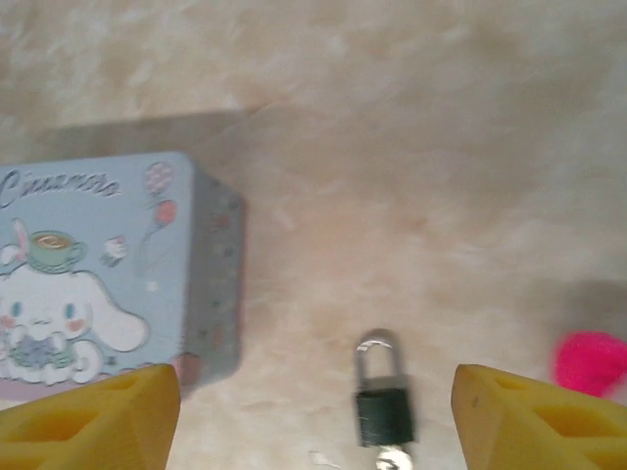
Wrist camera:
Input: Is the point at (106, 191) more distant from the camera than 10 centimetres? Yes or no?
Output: Yes.
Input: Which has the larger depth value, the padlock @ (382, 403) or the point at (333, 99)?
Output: The point at (333, 99).
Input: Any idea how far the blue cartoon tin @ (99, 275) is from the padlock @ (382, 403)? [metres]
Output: 0.167 metres.
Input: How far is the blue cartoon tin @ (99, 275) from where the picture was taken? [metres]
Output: 0.197 metres.
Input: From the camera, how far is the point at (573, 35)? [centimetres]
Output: 23.6 centimetres.
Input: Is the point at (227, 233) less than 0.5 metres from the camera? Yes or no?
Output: Yes.
